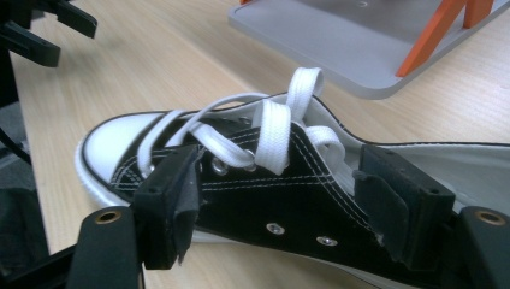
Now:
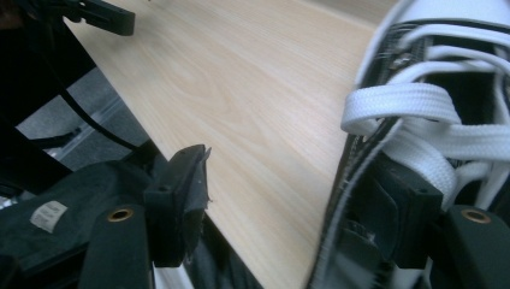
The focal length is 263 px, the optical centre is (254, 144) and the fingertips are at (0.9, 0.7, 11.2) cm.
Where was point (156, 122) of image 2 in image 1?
[49, 161]
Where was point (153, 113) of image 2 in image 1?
[49, 152]
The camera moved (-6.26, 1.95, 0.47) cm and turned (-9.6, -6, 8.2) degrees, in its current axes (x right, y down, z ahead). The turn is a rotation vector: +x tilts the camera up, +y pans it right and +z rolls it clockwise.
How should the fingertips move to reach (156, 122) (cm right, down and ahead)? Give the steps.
Match in image 1: (49, 161)
Lens distortion: small
Without the rotation = (49, 161) rotated by (9.6, 6, -8.2) degrees = (92, 142)
Parallax in x = 92 − 156 = -64 px
Pixels from centre = 92 − 254 = -162 px
Depth = (focal length × move right − pixels from centre × move ahead) / parallax = (263 × (-6.26) − (-162) × 0.47) / (-64) = (-1646.38 − (-76.14)) / (-64) = -1570.24 / (-64) = 24.5 cm
Right of the camera = (x − centre x) × depth / focal length = (156 − 254) × 24.5 / 263 = -9.1 cm
Down from the camera = (y − centre y) × depth / focal length = (122 − 144) × 24.5 / 263 = -2.0 cm
Offset = (right, down, depth) − fingertips = (-9.1, -2.0, 24.5) − (0.9, 0.7, 11.2) = (-10.0, -2.7, 13.3) cm
Is that point where the fingertips would close? no
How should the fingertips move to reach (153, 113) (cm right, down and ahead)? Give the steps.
Match in image 1: (49, 152)
Lens distortion: small
Without the rotation = (49, 152) rotated by (9.6, 6, -8.2) degrees = (90, 134)
Parallax in x = 90 − 153 = -63 px
Pixels from centre = 90 − 254 = -164 px
Depth = (focal length × move right − pixels from centre × move ahead) / parallax = (263 × (-6.26) − (-164) × 0.47) / (-63) = (-1646.38 − (-77.08)) / (-63) = -1569.3 / (-63) = 24.9 cm
Right of the camera = (x − centre x) × depth / focal length = (153 − 254) × 24.9 / 263 = -9.6 cm
Down from the camera = (y − centre y) × depth / focal length = (113 − 144) × 24.9 / 263 = -2.9 cm
Offset = (right, down, depth) − fingertips = (-9.6, -2.9, 24.9) − (0.9, 0.7, 11.2) = (-10.5, -3.6, 13.7) cm
Is that point where the fingertips would close? no
